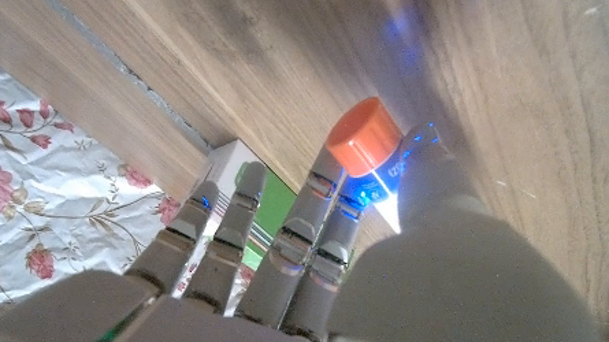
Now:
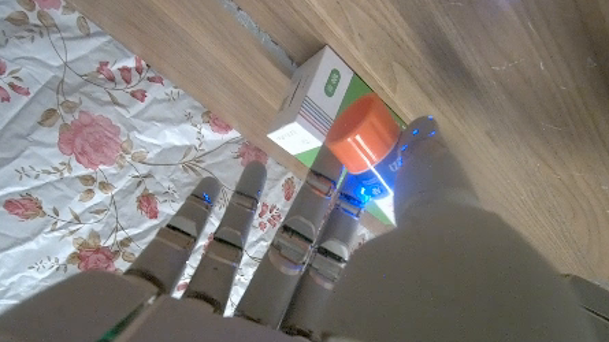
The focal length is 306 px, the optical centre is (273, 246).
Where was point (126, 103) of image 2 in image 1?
[23, 148]
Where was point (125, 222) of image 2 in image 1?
[7, 282]
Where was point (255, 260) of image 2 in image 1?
hidden
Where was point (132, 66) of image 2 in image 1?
[35, 109]
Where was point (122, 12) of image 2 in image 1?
[22, 59]
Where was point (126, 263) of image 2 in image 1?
hidden
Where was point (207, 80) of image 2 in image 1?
[122, 138]
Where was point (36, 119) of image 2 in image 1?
out of view
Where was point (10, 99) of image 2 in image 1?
out of view
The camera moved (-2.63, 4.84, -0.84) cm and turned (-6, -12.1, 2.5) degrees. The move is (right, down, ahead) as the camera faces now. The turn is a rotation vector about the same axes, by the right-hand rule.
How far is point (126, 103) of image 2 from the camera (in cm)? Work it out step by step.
Match in image 1: (23, 148)
Lens distortion: small, but non-square pixels can throw off triangulation
Estimated depth ≈ 48.1 cm
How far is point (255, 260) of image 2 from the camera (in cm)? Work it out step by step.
Match in image 1: hidden, so can't triangulate
Estimated depth ≈ 60.6 cm
